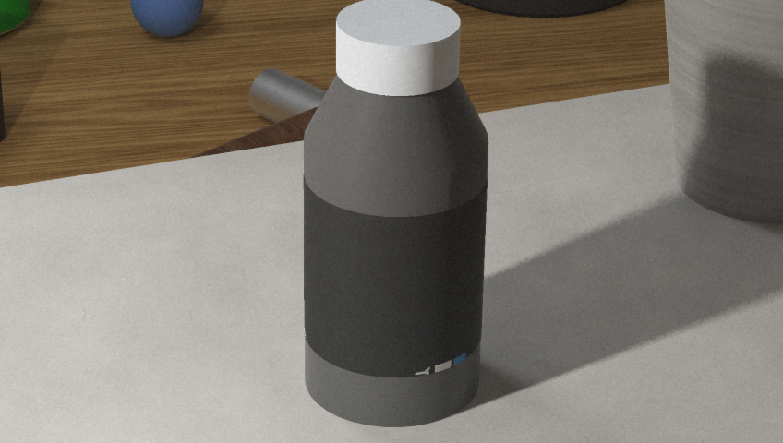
**Depth-wise, which is further back, the spot at (157, 149) or the bottle @ (394, 221)?**
The spot at (157, 149).

**Identify whichever of the spot at (295, 102) and the spot at (748, 273) lies farther from the camera.**
The spot at (295, 102).

**What's the as-the-crow-flies distance from the spot at (295, 102) to the bottle @ (394, 221)?**
26.2 inches.

**Okay, the spot at (474, 191) versus the spot at (193, 48): which one's closer to the camera?**
The spot at (474, 191).

**How far apart are the spot at (11, 213) and the spot at (157, 149) in real space, point to point?**
21.0 inches.

**Can you tell how far the spot at (534, 378) is from the camera?**
23.3 inches.

**Tell me the distance from the camera to the spot at (11, 213).**
26.3 inches.

